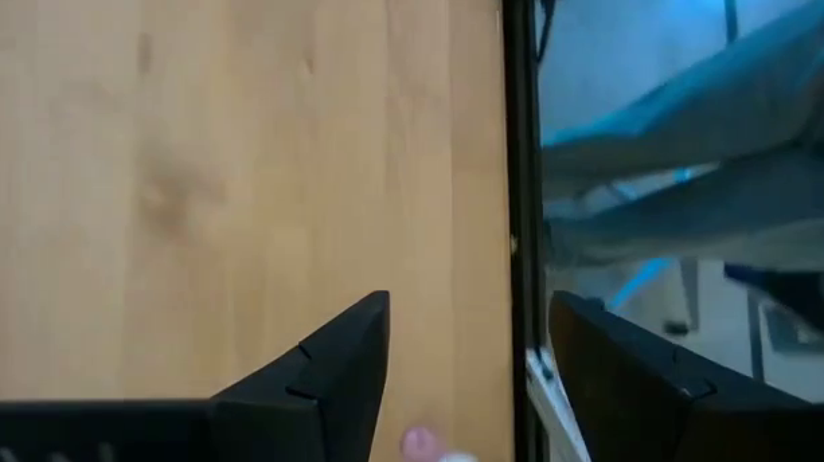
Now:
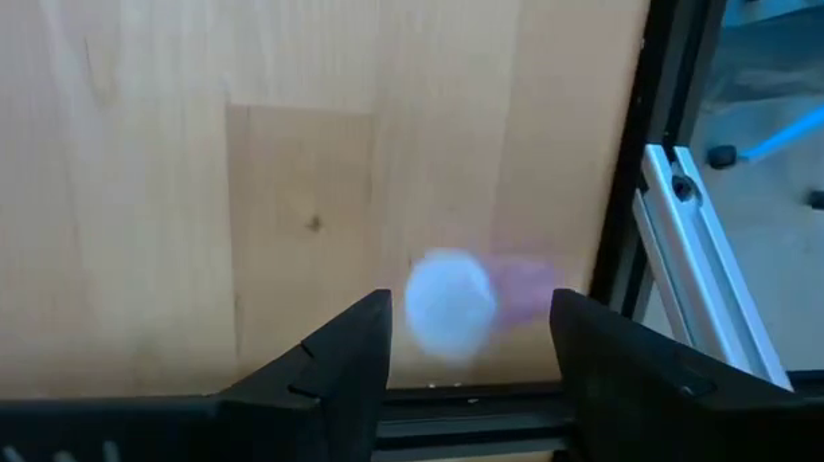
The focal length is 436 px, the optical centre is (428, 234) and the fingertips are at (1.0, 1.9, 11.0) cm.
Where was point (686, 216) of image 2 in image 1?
[553, 393]
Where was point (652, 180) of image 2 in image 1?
[532, 373]
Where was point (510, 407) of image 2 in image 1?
out of view
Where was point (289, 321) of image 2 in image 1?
out of view
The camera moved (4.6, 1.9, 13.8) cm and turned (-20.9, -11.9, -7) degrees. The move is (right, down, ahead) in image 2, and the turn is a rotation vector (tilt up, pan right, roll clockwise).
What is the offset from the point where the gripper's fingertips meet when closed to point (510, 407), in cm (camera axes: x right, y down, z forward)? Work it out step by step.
In image 1: out of view, so can't triangulate
Depth by eye ≈ 18.1 cm
Right of the camera = (x − centre x) × depth ÷ focal length = (510 − 428) × 18.1 ÷ 436 = 3.4 cm
Down from the camera = (y − centre y) × depth ÷ focal length = (407 − 234) × 18.1 ÷ 436 = 7.2 cm
From the fingertips = (right, down, depth) − fingertips = (3.4, 7.2, 18.1) − (1.0, 1.9, 11.0) = (2.4, 5.3, 7.1) cm
If I closed now, would that point be between the fingertips? no
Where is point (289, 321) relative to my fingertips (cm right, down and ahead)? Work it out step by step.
In image 1: out of view, so can't triangulate
Depth by eye ≈ 16.5 cm
Right of the camera = (x − centre x) × depth ÷ focal length = (289 − 428) × 16.5 ÷ 436 = -5.3 cm
Down from the camera = (y − centre y) × depth ÷ focal length = (321 − 234) × 16.5 ÷ 436 = 3.3 cm
From the fingertips = (right, down, depth) − fingertips = (-5.3, 3.3, 16.5) − (1.0, 1.9, 11.0) = (-6.3, 1.4, 5.5) cm
If I closed now, would that point be between the fingertips? no
